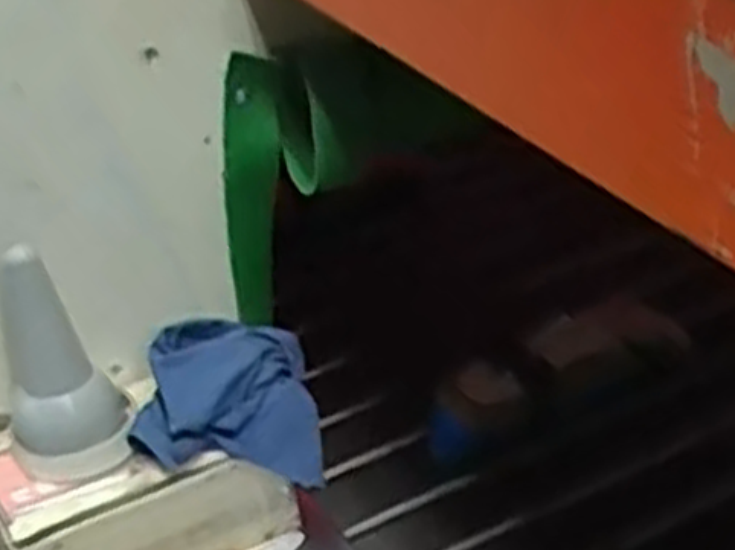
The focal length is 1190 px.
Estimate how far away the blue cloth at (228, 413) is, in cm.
81.8
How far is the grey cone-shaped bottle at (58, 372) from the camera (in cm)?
74.1
